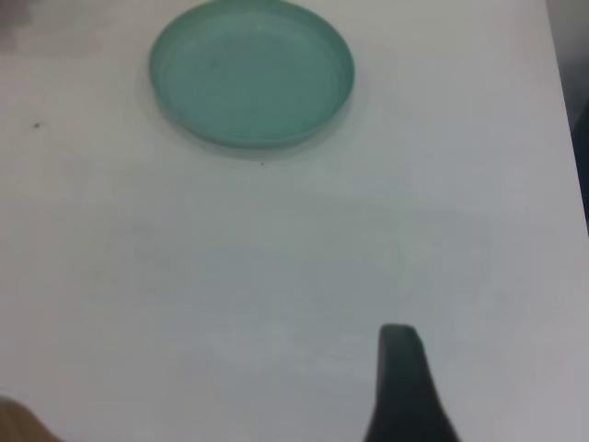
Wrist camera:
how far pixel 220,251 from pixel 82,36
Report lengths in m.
0.297
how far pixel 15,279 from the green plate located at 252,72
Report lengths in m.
0.297
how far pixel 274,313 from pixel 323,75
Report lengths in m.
0.264
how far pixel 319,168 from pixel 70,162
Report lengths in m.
0.228
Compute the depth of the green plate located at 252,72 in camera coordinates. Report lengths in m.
0.575
